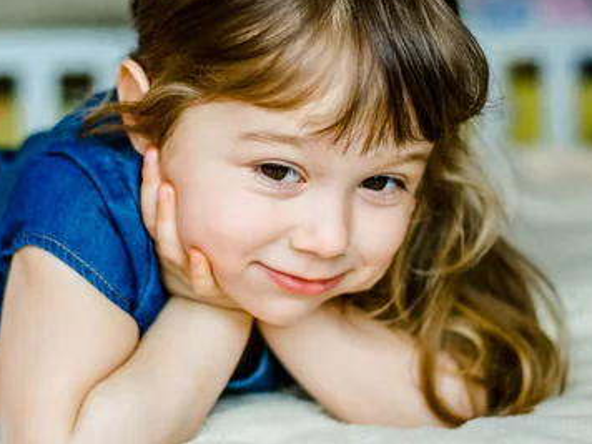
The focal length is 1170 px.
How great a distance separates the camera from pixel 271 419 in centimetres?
79

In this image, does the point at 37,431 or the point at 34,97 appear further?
the point at 34,97

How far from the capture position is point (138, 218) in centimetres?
80

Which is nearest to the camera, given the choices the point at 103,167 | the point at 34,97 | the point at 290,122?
the point at 290,122

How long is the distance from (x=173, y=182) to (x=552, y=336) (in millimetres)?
382

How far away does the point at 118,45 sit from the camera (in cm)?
230

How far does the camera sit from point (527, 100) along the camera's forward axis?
2.44m

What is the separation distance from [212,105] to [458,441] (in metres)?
0.25

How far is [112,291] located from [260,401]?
0.48 feet

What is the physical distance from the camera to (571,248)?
1.31m

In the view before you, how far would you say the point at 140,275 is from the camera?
2.64 ft

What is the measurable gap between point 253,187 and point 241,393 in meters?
0.24

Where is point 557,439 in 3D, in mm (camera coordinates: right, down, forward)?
(154, 128, 684)

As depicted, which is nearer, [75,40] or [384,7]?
[384,7]

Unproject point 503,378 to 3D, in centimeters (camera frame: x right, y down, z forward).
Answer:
(15, 11, 84)

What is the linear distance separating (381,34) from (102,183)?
23 cm

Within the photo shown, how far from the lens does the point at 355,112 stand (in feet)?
2.24

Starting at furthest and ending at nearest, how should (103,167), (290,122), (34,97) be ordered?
(34,97) → (103,167) → (290,122)

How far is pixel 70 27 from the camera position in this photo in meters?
2.32

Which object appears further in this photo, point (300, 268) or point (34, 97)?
point (34, 97)

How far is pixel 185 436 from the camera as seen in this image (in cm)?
76

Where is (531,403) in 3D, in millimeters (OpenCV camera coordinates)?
(165, 127, 820)

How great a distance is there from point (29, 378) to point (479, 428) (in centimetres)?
28
